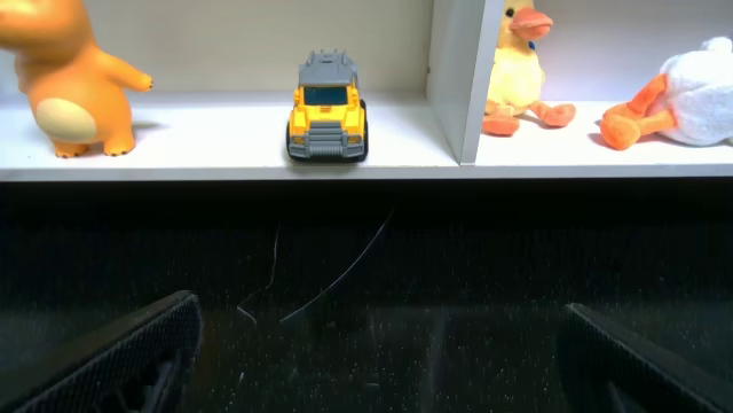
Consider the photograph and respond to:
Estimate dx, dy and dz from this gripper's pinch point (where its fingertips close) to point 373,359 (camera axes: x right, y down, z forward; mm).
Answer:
(11, 69, 159)

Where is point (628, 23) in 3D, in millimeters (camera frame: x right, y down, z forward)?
(274, -187, 373)

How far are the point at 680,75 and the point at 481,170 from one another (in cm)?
18.3

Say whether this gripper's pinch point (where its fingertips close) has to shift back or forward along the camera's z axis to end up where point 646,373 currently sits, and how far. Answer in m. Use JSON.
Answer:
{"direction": "back", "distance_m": 0.035}

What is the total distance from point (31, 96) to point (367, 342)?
0.305 metres

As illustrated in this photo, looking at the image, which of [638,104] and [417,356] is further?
[638,104]

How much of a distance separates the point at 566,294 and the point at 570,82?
0.784 feet

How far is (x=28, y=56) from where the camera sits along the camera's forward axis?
0.254m

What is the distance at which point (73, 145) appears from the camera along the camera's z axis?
0.301 m

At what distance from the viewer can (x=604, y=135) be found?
0.314 meters

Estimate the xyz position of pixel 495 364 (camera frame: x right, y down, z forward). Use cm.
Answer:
(9.3, 10.7, 25.2)

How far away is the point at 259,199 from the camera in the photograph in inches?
16.72

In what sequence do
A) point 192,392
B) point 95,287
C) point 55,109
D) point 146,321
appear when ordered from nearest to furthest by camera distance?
point 146,321
point 192,392
point 55,109
point 95,287

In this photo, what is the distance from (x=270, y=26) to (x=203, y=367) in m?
0.347

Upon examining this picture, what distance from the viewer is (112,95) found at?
0.293 meters

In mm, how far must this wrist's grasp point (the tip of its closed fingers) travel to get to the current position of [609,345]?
55

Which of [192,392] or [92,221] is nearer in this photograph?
[192,392]

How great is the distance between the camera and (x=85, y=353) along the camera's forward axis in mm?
70

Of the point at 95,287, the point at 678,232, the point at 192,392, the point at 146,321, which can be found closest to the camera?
the point at 146,321

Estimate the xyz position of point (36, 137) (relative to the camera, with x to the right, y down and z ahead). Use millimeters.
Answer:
(-306, -67, 349)

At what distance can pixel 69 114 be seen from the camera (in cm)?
27.5

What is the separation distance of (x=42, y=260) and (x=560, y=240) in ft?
1.612

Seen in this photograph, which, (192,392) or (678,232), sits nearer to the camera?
(192,392)

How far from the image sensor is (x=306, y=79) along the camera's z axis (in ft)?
0.898

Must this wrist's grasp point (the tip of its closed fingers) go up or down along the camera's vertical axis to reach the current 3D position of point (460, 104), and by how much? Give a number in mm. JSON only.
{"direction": "up", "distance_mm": 115}

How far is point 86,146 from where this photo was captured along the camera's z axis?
1.017ft

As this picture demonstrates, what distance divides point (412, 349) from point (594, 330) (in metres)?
0.201
